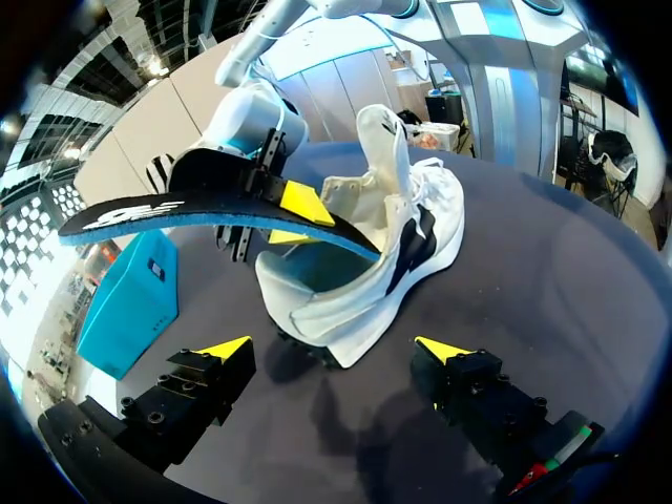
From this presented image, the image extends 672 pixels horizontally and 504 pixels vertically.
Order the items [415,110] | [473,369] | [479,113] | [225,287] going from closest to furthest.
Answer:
[473,369] < [225,287] < [479,113] < [415,110]

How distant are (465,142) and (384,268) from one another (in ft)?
8.601

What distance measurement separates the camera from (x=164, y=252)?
47.3 cm

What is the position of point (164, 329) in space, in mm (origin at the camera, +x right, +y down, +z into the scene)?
(-345, 146, 337)

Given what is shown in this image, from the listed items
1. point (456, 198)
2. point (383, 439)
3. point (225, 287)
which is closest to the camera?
point (383, 439)

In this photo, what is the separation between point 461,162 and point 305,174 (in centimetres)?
39.4

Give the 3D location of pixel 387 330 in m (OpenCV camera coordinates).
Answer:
(0.053, 0.072, 0.206)

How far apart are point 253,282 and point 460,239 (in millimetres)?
297

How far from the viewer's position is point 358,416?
157 millimetres

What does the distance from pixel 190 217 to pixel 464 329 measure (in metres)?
0.224

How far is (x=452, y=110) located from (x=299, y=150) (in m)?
2.115

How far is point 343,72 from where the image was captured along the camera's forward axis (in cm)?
184.8

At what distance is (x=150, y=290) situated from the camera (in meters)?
0.308

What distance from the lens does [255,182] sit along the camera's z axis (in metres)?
0.181

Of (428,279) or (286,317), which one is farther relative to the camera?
(428,279)

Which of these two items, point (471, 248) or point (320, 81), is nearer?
point (471, 248)

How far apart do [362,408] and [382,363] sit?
4.6 cm

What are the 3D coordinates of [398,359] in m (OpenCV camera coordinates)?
(0.059, 0.093, 0.182)

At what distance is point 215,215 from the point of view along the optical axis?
9.1 centimetres

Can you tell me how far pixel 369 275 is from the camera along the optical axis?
16.3 cm

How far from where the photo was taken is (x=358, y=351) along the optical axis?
7.57 inches

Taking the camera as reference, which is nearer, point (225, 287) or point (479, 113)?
point (225, 287)

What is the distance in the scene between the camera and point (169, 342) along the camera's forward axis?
1.010 feet
